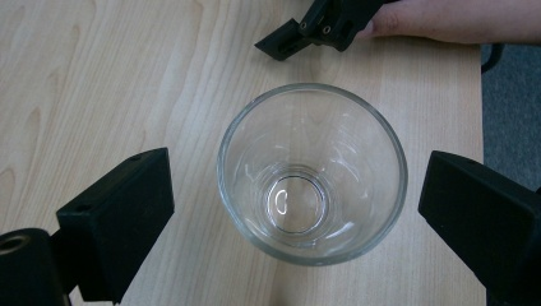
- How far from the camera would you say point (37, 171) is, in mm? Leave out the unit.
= 208
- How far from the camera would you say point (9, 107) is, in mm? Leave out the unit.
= 224
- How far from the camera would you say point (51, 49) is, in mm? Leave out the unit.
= 239
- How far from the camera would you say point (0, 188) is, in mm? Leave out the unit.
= 205
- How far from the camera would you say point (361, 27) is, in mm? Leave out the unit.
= 176
